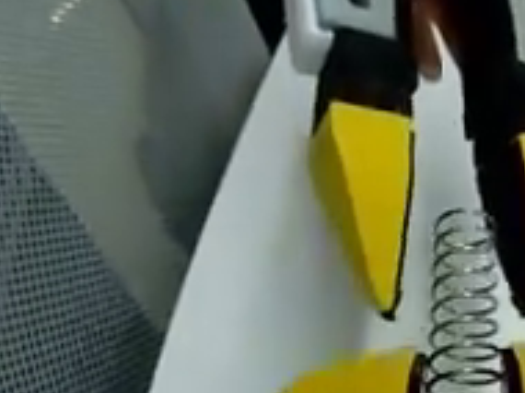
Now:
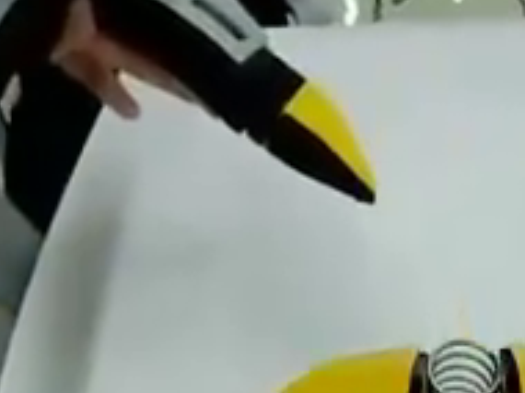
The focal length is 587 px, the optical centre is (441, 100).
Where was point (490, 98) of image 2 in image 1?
out of view
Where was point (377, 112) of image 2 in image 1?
out of view
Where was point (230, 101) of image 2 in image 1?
moved
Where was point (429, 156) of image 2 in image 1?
out of view
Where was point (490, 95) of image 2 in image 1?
out of view
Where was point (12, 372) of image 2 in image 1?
[246, 145]
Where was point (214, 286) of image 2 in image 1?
[433, 103]
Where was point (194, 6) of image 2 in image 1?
moved
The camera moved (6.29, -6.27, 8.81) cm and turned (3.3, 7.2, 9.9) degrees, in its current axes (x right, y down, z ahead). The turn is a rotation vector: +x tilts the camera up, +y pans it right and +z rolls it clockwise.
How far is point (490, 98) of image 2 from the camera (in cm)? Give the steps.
In image 1: out of view, so can't triangulate
Depth ≈ 41.2 cm
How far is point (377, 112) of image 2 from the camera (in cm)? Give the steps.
In image 1: out of view, so can't triangulate
Depth ≈ 39.1 cm
